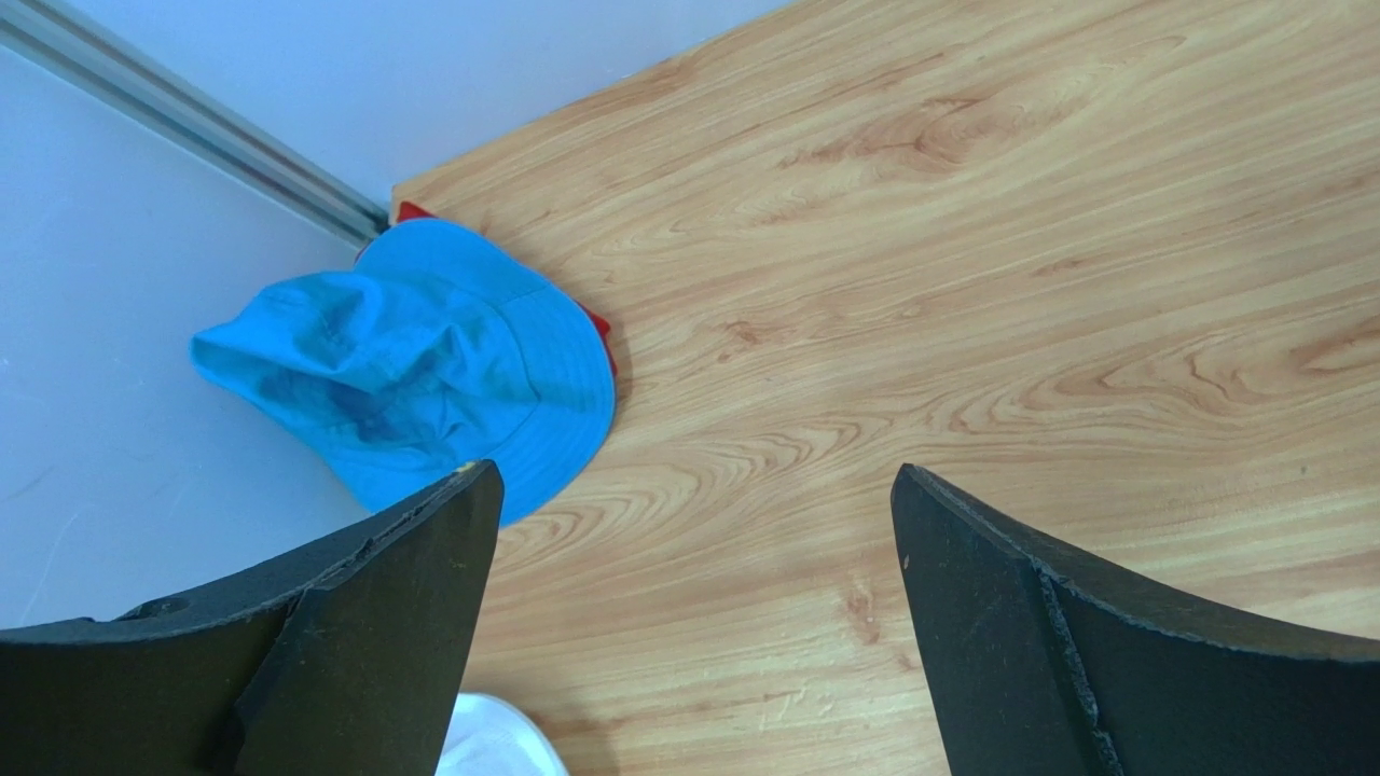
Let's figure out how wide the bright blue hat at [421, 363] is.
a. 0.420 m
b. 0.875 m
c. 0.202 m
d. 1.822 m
c

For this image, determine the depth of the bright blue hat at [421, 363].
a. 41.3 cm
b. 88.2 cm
a

